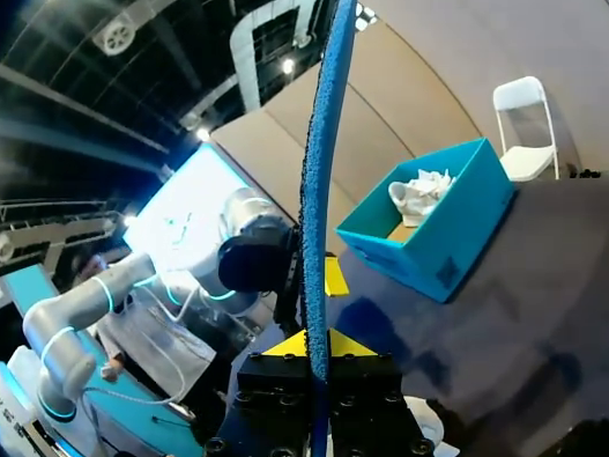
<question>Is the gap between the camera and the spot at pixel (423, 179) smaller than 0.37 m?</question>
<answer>no</answer>
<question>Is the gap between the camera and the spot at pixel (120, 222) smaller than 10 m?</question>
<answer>yes</answer>
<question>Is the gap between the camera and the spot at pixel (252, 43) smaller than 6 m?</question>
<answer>yes</answer>
